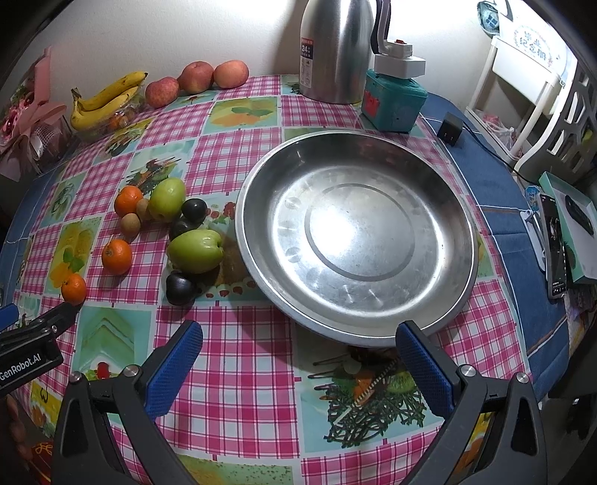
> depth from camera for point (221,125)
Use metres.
approximately 0.294 metres
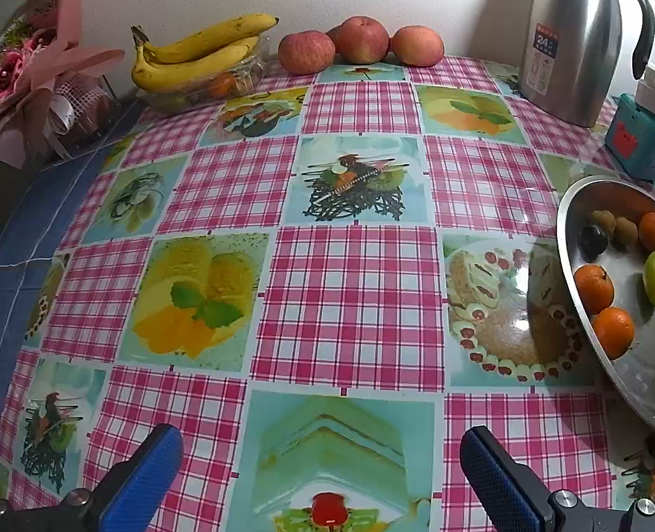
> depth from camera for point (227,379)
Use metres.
approximately 0.201 metres
